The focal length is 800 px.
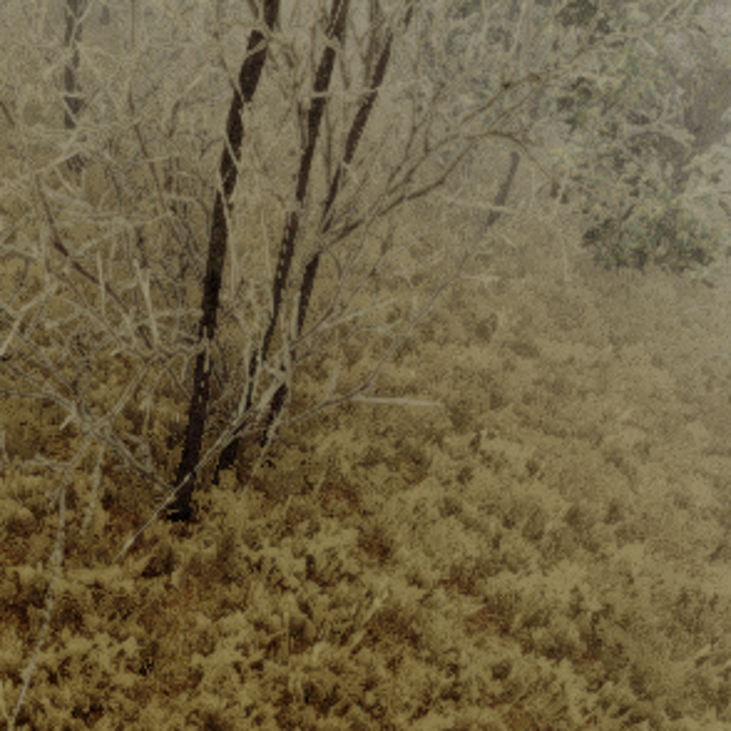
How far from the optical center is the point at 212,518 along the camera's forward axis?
635 centimetres

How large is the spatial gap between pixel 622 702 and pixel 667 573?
4.67ft

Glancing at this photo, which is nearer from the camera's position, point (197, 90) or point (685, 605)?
point (685, 605)

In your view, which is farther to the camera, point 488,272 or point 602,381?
point 488,272

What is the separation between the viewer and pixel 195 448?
5926mm

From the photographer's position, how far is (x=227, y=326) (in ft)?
30.1

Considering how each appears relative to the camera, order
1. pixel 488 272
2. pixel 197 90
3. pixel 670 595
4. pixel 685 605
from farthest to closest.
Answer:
pixel 197 90, pixel 488 272, pixel 685 605, pixel 670 595

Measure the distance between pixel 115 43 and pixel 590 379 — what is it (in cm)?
970

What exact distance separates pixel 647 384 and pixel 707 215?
9.68 m

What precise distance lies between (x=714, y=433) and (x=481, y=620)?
205 inches

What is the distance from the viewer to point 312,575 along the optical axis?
668 cm

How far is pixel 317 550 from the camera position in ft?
20.8

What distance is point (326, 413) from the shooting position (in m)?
7.88

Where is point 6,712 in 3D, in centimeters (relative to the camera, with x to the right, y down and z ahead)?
(-219, 213, 468)

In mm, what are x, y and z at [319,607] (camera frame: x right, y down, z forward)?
(-345, 1887, 5925)

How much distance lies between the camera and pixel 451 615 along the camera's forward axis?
6.33 metres

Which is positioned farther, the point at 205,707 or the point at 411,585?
the point at 411,585

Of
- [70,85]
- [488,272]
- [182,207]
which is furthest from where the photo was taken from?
[488,272]

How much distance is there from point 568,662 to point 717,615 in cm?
188

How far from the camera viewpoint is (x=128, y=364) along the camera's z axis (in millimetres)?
8355

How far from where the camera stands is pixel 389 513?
708cm

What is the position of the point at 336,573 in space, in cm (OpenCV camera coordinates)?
(-23, 177, 649)

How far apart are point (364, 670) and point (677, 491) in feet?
15.8
